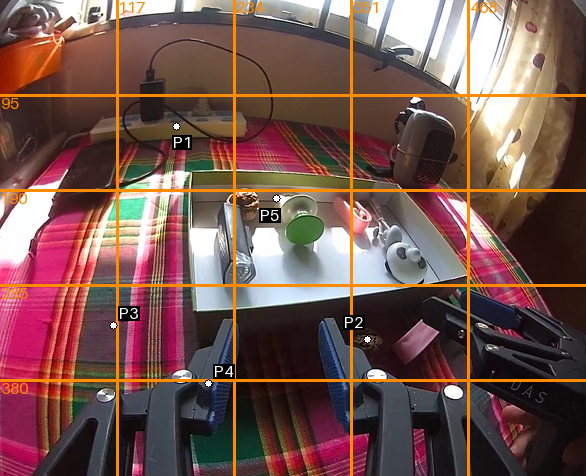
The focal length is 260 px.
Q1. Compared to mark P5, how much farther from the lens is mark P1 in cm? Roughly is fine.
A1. roughly 8cm

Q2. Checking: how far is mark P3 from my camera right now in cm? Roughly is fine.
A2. roughly 14cm

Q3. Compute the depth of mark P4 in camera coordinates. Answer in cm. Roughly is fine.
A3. roughly 7cm

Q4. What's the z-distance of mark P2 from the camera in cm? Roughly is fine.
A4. roughly 15cm

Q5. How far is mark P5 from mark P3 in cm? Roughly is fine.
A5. roughly 19cm

